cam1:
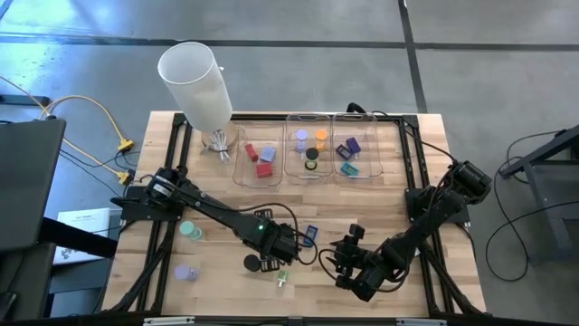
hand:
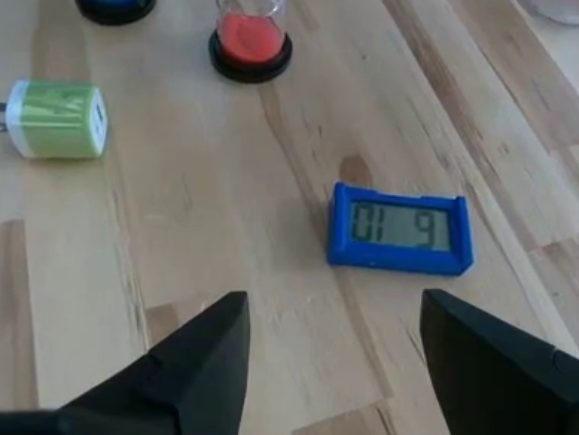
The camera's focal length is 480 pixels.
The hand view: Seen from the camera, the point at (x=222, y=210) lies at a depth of 0.227 m.
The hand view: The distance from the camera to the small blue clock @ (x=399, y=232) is 0.215 m.
